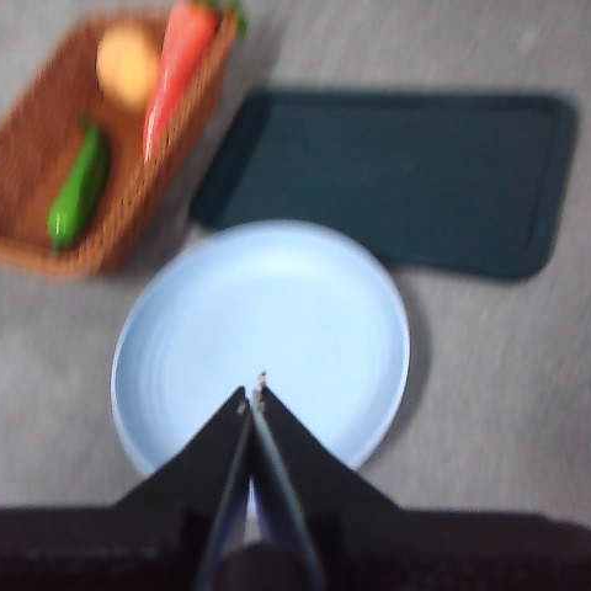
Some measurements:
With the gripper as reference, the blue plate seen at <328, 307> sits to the right.
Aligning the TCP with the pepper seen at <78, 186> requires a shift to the left.
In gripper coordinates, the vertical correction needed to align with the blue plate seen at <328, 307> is 75 mm down.
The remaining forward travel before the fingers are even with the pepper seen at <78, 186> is 362 mm.
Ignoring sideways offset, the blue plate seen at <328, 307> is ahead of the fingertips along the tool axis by 249 mm.
